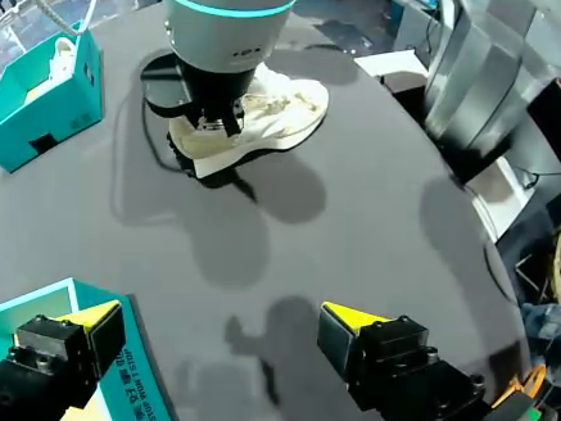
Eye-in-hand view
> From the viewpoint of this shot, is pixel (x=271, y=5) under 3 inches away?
Nope.
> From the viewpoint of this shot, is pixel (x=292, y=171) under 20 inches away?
Yep.
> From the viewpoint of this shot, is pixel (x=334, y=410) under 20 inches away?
Yep.
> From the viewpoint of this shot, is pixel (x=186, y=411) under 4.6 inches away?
Nope.
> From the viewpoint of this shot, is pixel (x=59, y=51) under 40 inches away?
Yep.
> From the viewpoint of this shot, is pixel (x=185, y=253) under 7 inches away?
Nope.
